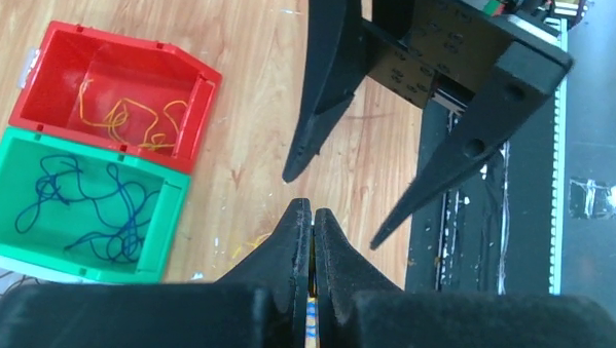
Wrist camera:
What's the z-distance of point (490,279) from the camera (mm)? roughly 486 mm
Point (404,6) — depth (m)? roughly 0.197 m
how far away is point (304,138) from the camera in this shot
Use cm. roughly 22.3 cm
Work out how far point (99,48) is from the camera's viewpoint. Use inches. roughly 19.1 in
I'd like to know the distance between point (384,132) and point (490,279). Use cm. roughly 20.0 cm
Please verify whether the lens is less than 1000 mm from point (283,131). yes
